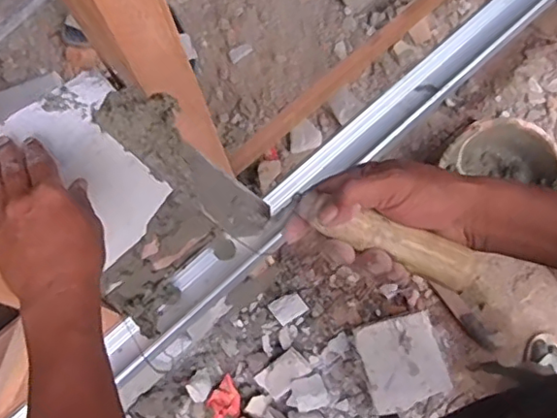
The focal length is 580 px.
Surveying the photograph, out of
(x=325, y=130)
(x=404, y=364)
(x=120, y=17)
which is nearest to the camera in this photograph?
(x=120, y=17)

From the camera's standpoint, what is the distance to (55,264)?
451 mm

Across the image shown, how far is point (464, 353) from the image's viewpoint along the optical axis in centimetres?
128.6

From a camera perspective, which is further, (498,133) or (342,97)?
(342,97)

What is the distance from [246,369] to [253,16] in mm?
927

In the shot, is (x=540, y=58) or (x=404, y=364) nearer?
(x=404, y=364)

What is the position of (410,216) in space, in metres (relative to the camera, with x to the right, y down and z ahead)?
(0.095, 0.006, 0.406)

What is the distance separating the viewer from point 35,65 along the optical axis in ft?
5.184

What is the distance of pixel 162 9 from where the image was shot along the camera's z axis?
47.3cm

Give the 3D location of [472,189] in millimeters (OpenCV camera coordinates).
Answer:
(140, -14, 409)

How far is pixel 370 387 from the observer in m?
1.241

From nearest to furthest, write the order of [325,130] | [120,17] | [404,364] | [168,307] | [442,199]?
[442,199]
[120,17]
[168,307]
[404,364]
[325,130]

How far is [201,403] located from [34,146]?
2.957ft

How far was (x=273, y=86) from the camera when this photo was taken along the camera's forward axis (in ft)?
5.005

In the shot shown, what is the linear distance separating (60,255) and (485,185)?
32.3 cm

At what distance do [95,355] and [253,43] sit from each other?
1.263 meters

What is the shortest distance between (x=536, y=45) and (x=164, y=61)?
131.0 cm

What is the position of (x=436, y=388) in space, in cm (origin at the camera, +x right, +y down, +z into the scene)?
(34.0, 38.7, 120.8)

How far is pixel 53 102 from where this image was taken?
57.7 cm

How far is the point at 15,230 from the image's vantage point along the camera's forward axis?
463mm

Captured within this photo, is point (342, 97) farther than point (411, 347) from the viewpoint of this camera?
Yes

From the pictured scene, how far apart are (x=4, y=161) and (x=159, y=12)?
18.6 cm

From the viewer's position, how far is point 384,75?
151.5 cm
